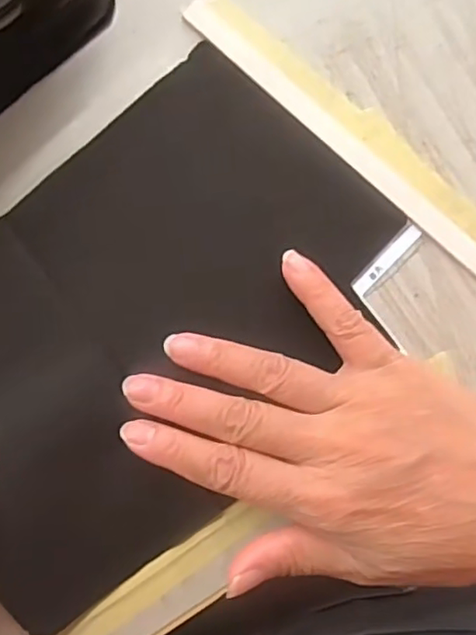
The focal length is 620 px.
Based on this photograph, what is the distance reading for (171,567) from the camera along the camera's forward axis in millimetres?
281

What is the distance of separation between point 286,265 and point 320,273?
0.015m

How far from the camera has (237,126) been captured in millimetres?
290

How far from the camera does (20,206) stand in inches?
11.35

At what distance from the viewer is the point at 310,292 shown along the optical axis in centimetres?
27.4

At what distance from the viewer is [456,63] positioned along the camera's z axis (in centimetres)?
28.8

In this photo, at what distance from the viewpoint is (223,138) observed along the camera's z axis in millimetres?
291

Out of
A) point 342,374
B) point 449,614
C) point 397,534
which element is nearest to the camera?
point 397,534

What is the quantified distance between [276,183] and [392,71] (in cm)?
6.8

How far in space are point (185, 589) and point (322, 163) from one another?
0.674 ft

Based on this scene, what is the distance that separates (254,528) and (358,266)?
129mm

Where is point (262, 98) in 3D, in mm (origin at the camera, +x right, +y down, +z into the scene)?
(10, -97, 288)

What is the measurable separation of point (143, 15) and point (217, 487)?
217mm

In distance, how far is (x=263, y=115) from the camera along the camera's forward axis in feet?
0.946

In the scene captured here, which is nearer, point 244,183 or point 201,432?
point 201,432

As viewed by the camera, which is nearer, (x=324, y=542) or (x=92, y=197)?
(x=324, y=542)

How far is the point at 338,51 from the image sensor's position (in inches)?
11.40

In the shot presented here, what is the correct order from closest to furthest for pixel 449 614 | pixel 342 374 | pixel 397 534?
1. pixel 397 534
2. pixel 342 374
3. pixel 449 614

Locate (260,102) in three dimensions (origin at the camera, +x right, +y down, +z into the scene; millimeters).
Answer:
(9, -96, 288)

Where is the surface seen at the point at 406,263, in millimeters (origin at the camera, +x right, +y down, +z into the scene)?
(74, -23, 286)

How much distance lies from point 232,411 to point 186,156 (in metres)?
0.121

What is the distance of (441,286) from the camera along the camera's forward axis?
0.935 ft

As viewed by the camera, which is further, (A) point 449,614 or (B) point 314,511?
(A) point 449,614
